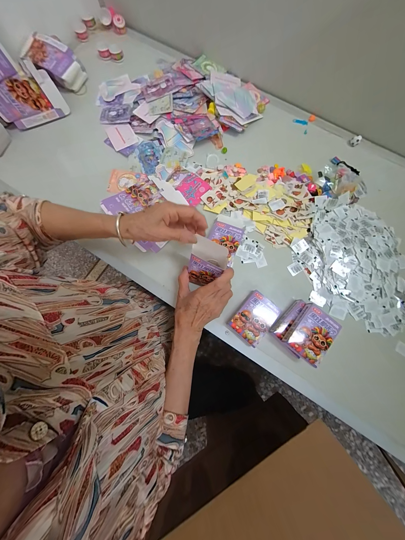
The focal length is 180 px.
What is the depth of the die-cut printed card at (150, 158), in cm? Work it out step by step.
Edge pixels: (148, 140), (148, 175)
True span ≈ 8.9 cm
Apparent span = 175 - 140 = 35 px
Depth = focal length * true span / apparent span = 180 * 8.9 / 35 = 45.8 cm
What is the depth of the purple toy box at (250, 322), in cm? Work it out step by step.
Edge pixels: (269, 300), (240, 337)
True span ≈ 9.5 cm
Apparent span = sqrt((269 - 240)^2 + (337 - 300)^2) = 47 px
Depth = focal length * true span / apparent span = 180 * 9.5 / 47 = 36.4 cm
